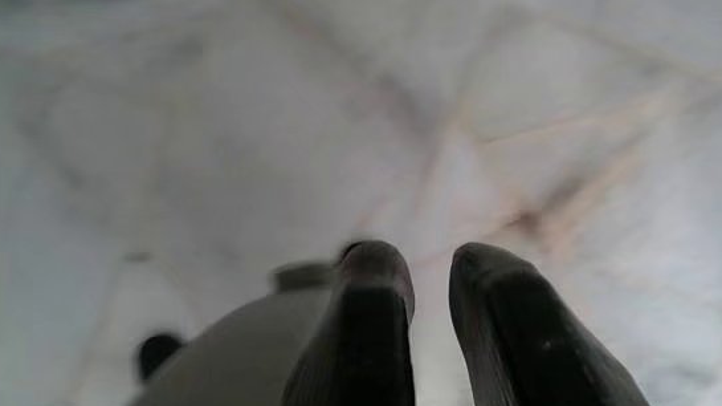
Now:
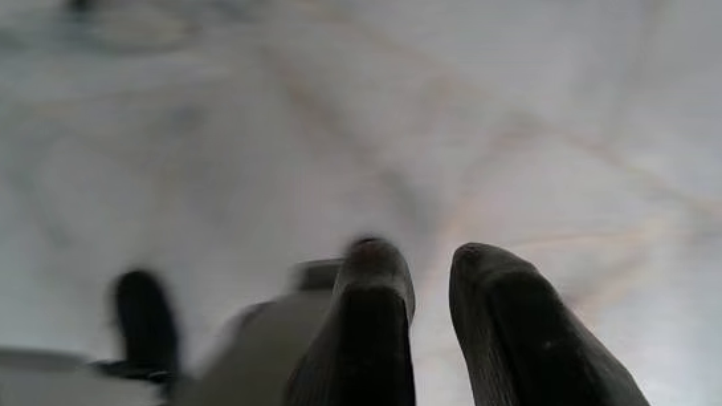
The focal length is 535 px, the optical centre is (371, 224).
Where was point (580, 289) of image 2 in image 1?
[586, 170]
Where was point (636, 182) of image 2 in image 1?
[630, 59]
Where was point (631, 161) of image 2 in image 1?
[623, 39]
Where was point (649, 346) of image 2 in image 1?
[656, 222]
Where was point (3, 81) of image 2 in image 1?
[7, 36]
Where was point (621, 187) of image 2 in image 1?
[616, 66]
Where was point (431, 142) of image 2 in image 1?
[424, 38]
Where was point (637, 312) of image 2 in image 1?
[642, 189]
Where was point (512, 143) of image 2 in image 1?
[503, 32]
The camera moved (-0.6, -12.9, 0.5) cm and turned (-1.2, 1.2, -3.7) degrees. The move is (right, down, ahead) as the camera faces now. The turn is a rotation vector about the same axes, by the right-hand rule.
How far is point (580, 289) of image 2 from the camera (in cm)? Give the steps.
Same point in image 1: (586, 170)
Lens distortion: small
Corrected for the turn = (586, 170) rotated by (1.2, -1.2, 3.7) degrees = (577, 173)
Shift in y = 173 - 289 = -116 px
Pixels from centre = 173 - 224 = -51 px
Depth = (focal length * move down - pixels from centre * move ahead) / shift = (535 * (-12.9) - (-51) * 0.5) / (-116) = (-6901.5 - (-25.5)) / (-116) = -6876 / (-116) = 59.3 cm
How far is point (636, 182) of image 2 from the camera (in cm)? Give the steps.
Same point in image 1: (630, 59)
Lens distortion: small
Corrected for the turn = (630, 59) rotated by (1.2, -1.2, 3.7) degrees = (628, 65)
Shift in y = 65 - 182 = -117 px
Pixels from centre = 65 - 224 = -159 px
Depth = (focal length * move down - pixels from centre * move ahead) / shift = (535 * (-12.9) - (-159) * 0.5) / (-117) = (-6901.5 - (-79.5)) / (-117) = -6822 / (-117) = 58.3 cm
